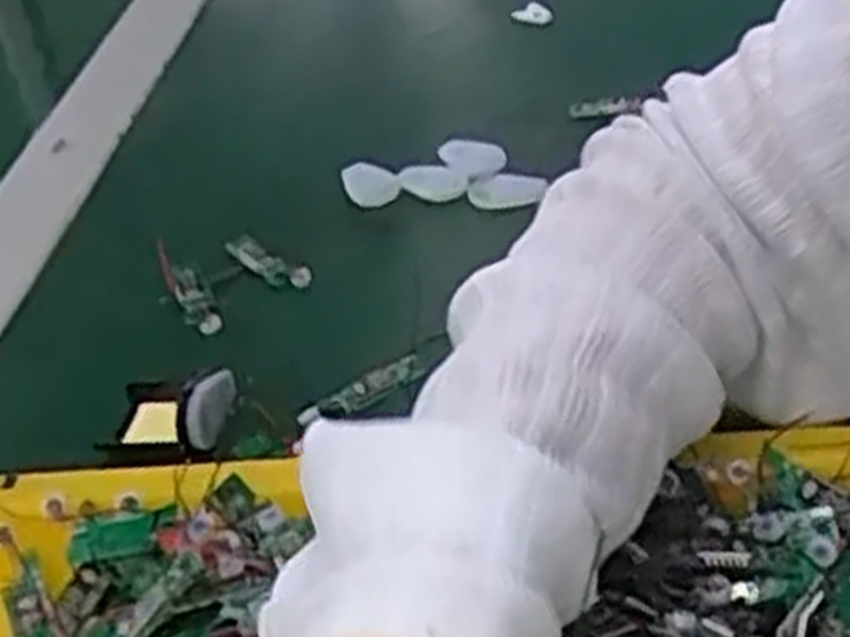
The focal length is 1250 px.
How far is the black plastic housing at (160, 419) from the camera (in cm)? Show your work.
Endpoints: (99, 445), (221, 441)
Physical span ≈ 4.4 cm
Apparent span = √((221 − 99)² + (445 − 441)²) = 122 px
Distance = focal length × physical span ÷ apparent span = 1250 × 4.4 ÷ 122 = 45.1 cm
